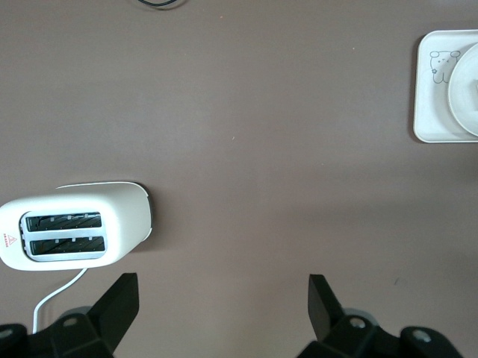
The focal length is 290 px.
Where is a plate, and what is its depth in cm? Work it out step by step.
Pixel: (464, 78)
Opposite edges: (463, 55), (463, 127)
Size in pixels = 127 - 55 = 72 px
Physical size ≈ 14.2 cm
Depth = focal length * physical size / size in pixels = 290 * 14.2 / 72 = 57.2 cm
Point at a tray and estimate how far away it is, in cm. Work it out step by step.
Pixel: (435, 126)
Opposite edges: (445, 30), (445, 142)
Size in pixels = 142 - 30 = 112 px
Physical size ≈ 22.1 cm
Depth = focal length * physical size / size in pixels = 290 * 22.1 / 112 = 57.2 cm
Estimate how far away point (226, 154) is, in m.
0.618
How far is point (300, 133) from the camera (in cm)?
61.0
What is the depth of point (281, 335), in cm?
66.4
